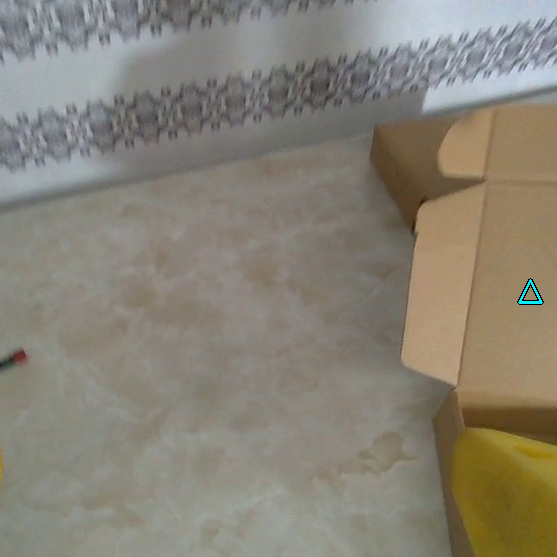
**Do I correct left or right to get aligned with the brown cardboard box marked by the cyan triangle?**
right

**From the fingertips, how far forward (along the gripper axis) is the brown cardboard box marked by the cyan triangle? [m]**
0.214

